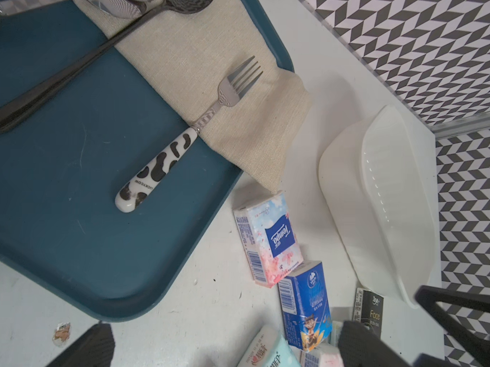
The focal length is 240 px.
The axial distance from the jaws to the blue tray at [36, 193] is 71 millimeters.
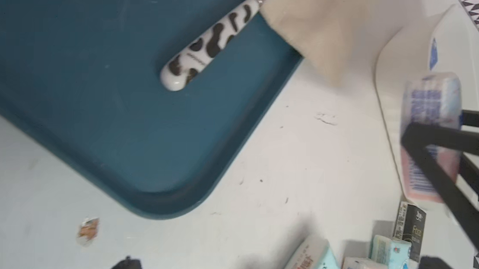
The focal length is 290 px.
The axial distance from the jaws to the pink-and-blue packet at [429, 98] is 110 millimeters.
